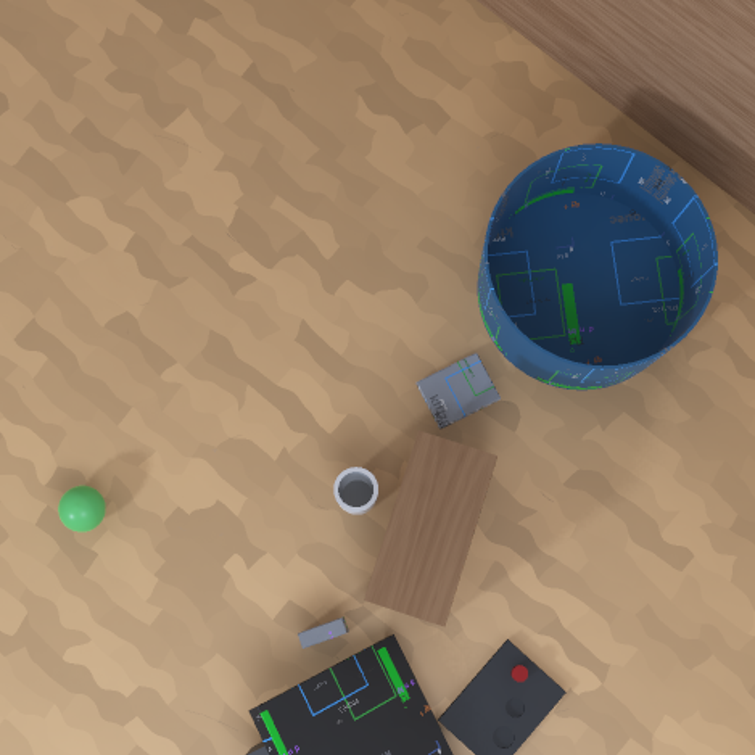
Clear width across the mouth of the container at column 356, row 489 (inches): 1.2
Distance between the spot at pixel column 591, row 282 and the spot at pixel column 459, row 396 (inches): 6.3
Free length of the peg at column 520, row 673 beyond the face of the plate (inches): 0.4
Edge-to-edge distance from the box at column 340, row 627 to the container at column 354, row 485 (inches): 3.4
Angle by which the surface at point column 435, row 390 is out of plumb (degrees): 90
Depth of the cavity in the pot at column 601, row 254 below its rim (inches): 4.3
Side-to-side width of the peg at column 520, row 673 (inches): 0.5
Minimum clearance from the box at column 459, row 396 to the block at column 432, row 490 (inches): 0.8
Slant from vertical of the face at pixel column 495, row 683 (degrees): 90
